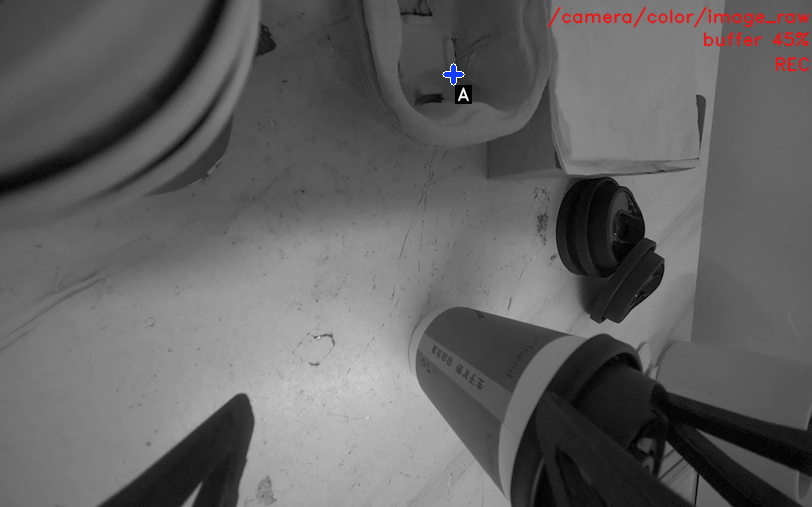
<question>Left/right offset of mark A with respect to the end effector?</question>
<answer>It comes to 38 millimeters right.</answer>
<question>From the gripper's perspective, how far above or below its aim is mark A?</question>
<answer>Looks like 99 millimeters up.</answer>
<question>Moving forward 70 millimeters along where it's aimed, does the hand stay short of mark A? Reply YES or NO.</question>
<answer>YES</answer>
